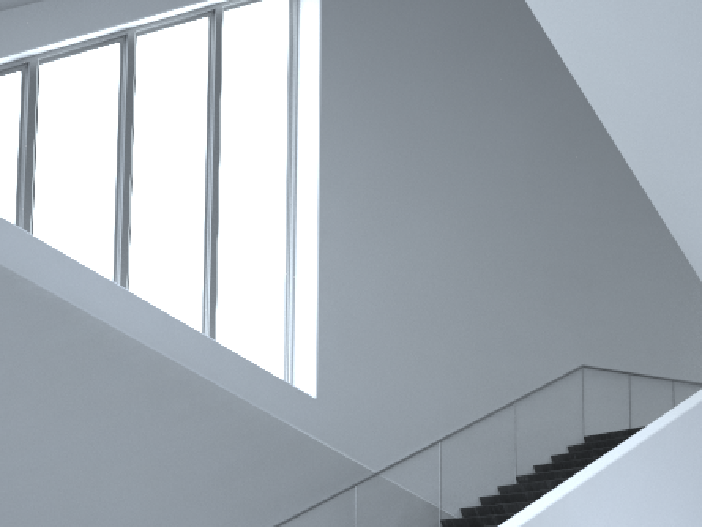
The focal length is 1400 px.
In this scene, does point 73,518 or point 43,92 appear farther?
point 43,92

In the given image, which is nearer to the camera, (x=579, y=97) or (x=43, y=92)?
(x=43, y=92)

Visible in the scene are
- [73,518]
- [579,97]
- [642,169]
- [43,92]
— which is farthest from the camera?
[579,97]

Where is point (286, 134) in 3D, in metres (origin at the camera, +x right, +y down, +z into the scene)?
(-0.87, -1.73, 19.26)

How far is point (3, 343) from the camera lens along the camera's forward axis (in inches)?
611

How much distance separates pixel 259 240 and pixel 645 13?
8.48 m

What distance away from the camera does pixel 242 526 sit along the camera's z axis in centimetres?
1704

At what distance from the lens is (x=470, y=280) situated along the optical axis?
797 inches

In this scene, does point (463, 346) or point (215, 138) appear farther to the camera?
point (463, 346)

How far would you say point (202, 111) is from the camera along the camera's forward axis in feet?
60.7

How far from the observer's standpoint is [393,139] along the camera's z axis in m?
19.7

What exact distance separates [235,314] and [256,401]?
4.41 ft

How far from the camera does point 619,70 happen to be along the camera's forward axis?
12.2 m

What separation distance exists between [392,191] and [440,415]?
3190mm

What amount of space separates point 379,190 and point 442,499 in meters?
4.36

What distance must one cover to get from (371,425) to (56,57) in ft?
20.1

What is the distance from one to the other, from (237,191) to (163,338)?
2.70 meters

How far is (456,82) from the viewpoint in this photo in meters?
20.7

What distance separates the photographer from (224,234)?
724 inches

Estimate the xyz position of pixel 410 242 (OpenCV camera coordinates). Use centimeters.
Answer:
(84, -29, 1962)

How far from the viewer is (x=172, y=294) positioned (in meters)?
17.7

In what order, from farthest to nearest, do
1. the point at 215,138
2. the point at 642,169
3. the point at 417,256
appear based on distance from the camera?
the point at 417,256
the point at 215,138
the point at 642,169

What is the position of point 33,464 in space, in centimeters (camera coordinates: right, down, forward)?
(-348, 222, 1547)
